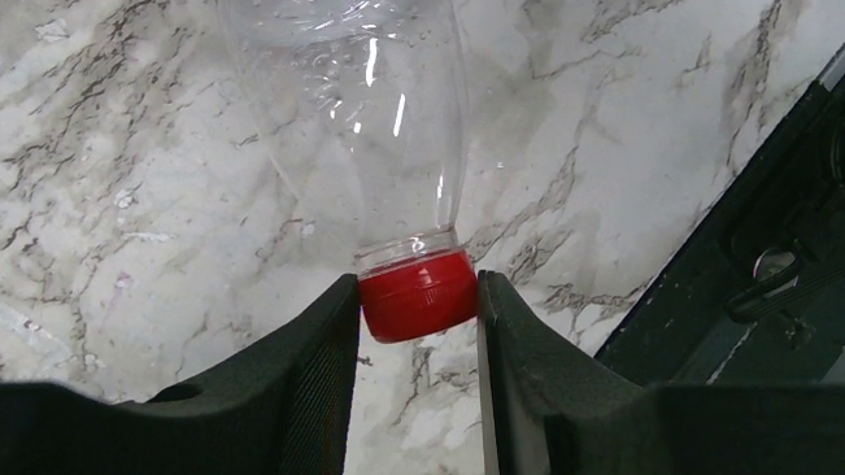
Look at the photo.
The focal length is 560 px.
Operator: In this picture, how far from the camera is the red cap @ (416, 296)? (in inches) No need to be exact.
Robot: 5
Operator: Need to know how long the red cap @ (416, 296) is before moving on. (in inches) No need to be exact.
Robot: 1
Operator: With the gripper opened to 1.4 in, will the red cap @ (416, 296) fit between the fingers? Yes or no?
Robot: yes
